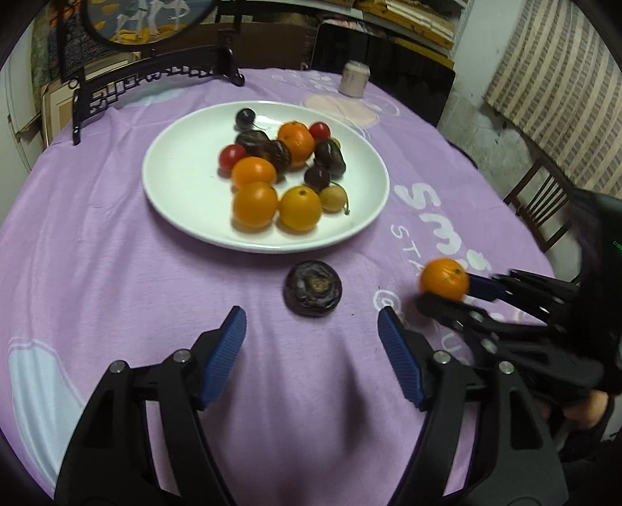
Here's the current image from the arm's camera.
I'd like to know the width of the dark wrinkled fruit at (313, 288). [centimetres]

4.1 centimetres

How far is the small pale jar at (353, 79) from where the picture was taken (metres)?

0.459 metres

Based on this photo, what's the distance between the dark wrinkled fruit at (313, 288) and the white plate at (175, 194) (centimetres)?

14.9 centimetres

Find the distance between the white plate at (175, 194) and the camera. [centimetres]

18.9 centimetres

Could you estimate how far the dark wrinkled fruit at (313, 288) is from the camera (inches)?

6.3 inches

